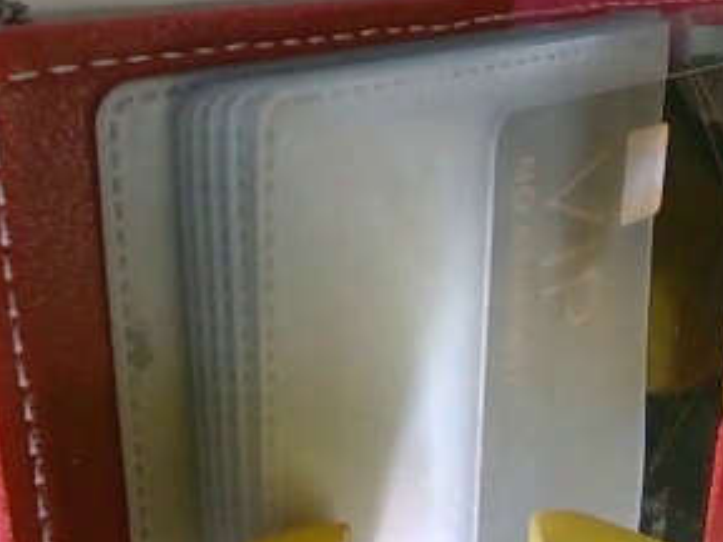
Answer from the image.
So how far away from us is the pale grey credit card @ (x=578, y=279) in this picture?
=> about 4.1 in
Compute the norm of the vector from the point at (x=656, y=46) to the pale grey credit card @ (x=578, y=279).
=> about 1.1 in
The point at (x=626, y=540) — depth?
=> about 3.3 in
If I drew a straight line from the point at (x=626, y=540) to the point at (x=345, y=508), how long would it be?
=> about 1.0 in
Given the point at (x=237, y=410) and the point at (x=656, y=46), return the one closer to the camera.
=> the point at (x=237, y=410)
